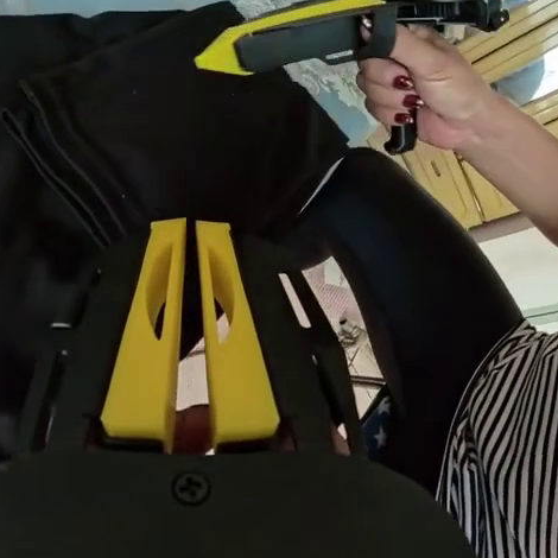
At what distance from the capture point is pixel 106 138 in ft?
0.796

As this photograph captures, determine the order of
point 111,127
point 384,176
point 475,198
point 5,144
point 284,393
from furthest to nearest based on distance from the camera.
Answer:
point 475,198 → point 384,176 → point 111,127 → point 5,144 → point 284,393

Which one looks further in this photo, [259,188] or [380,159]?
[380,159]

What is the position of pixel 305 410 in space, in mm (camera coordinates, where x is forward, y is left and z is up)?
(72, -7, -29)

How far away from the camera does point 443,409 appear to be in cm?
41.1

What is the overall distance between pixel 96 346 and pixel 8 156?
0.230 meters

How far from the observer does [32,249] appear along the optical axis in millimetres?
197

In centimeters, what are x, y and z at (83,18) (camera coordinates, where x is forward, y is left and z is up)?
(22.6, 18.1, 26.2)

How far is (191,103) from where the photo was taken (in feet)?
1.006

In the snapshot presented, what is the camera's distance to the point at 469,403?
14.71 inches

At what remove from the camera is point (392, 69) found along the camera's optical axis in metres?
0.185

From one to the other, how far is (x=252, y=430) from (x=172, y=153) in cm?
28.0

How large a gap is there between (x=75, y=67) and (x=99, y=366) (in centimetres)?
30.0

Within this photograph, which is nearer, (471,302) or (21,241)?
(21,241)

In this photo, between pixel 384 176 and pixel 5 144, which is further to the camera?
pixel 384 176

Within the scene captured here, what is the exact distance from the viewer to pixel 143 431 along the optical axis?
0.061m

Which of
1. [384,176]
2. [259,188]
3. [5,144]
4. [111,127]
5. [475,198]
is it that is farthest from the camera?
[475,198]

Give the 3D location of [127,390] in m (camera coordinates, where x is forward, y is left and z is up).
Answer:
(0.066, 0.032, -0.025)

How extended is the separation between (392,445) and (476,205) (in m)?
1.986

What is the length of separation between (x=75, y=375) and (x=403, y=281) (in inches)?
19.21

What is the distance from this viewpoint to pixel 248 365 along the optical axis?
0.257 ft

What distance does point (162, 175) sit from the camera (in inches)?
10.84
